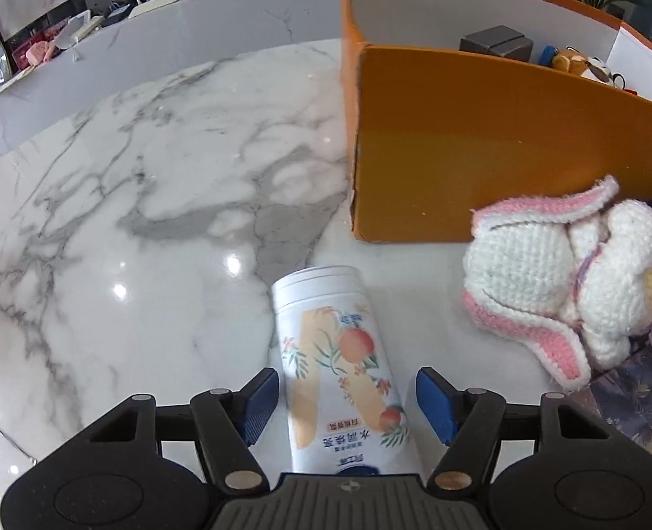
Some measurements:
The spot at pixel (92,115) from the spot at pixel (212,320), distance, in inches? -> About 12.9 in.
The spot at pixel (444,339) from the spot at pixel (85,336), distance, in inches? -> About 8.2 in.
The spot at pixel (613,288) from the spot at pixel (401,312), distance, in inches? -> About 4.1 in.
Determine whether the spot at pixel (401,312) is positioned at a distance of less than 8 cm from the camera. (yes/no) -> No.
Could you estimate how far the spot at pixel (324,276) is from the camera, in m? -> About 0.151 m.
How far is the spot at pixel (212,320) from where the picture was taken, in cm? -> About 18.1 cm.
